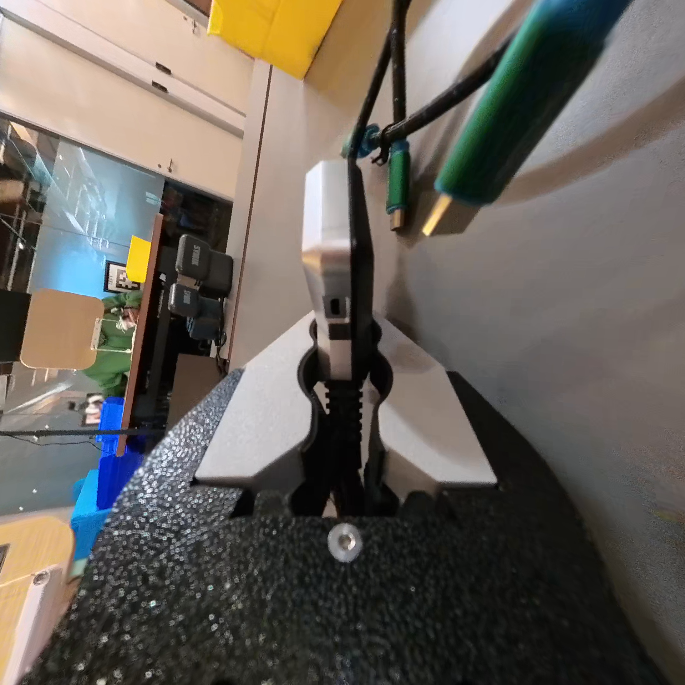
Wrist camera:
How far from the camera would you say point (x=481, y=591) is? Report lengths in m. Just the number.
0.04
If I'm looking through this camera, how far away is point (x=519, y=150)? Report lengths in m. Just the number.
0.07
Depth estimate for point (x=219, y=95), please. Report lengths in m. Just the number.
3.75
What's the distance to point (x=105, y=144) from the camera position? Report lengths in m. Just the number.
3.12
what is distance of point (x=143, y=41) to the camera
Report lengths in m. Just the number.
3.30
